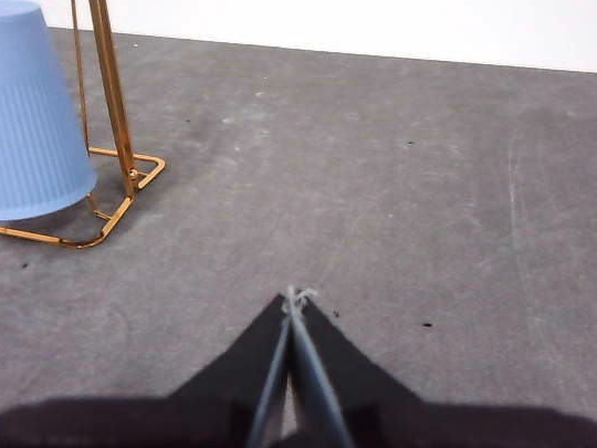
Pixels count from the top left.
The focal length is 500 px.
1. Estimate how far from the lens the surface at column 48, row 285 is.
29.9 cm
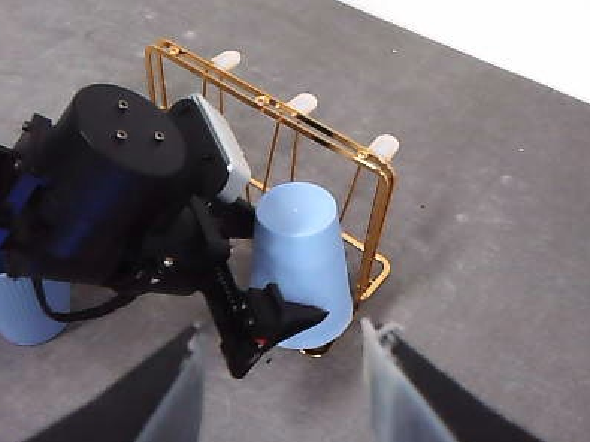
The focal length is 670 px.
2. Estimate how far from the lens the surface at column 174, row 138 is.
34.2 cm
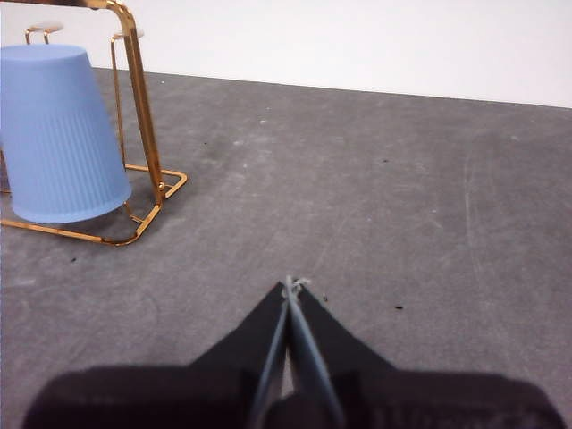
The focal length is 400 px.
3. Estimate how far from the lens the surface at column 214, row 160 is.
46.6 cm
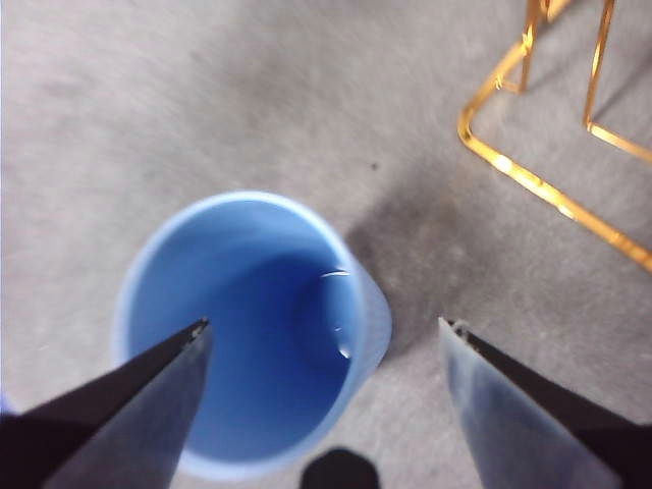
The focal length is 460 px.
4. Estimate how far from the lens the surface at column 259, row 26 is.
28.4 cm
